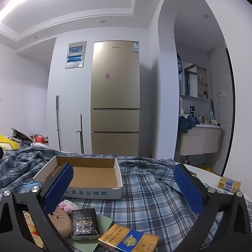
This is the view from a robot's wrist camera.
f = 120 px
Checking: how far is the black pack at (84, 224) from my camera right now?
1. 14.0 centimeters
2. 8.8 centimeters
1.
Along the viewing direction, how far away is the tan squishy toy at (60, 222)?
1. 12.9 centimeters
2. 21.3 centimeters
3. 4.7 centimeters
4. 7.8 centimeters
1.
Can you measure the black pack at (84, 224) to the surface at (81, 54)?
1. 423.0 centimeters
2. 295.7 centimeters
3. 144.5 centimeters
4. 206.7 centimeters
4.
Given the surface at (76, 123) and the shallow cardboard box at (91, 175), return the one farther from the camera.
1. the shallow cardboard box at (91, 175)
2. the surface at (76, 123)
2.
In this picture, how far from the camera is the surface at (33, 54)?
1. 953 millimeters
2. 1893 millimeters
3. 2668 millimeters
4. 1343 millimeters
2.
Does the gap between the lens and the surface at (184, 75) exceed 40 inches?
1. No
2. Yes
2.
